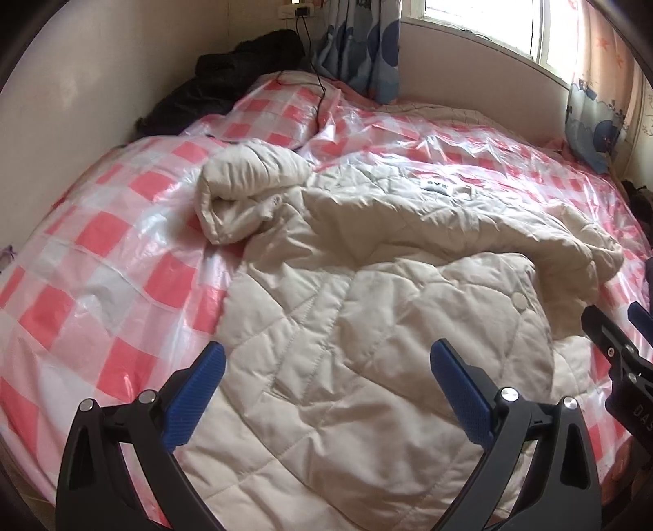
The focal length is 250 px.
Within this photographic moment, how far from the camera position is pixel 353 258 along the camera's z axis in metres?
0.264

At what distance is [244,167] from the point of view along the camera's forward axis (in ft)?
0.959

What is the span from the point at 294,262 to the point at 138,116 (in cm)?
70.3

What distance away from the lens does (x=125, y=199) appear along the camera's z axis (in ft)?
0.752

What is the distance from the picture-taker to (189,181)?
324 millimetres

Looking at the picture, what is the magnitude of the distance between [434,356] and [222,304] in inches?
8.10

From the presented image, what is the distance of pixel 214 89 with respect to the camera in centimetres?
49.8

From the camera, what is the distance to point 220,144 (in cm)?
41.6

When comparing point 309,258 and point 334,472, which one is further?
point 309,258

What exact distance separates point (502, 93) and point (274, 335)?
4.191 ft

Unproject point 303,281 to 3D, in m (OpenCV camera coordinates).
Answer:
(-0.023, 0.008, 0.241)

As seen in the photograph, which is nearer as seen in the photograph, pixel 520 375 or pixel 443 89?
pixel 520 375

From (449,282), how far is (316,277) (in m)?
0.123

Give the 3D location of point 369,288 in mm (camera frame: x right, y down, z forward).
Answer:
(39, 14, 227)

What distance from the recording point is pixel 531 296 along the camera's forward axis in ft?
0.490

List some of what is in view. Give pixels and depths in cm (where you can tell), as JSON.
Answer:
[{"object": "cream quilted jacket", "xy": [367, 311], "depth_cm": 21.1}, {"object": "bed", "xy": [102, 262]}]

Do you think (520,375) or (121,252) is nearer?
(520,375)

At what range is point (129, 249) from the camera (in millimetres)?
213
